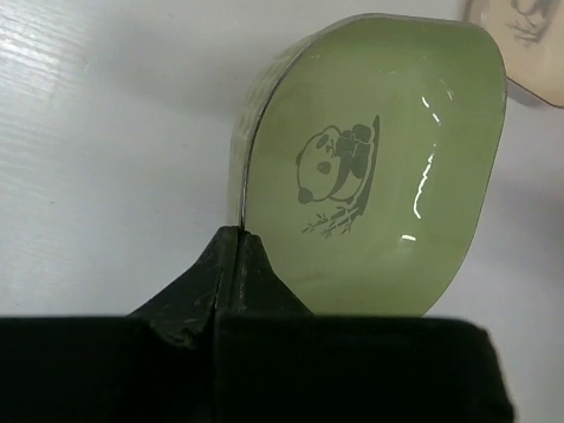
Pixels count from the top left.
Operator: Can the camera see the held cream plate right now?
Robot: no
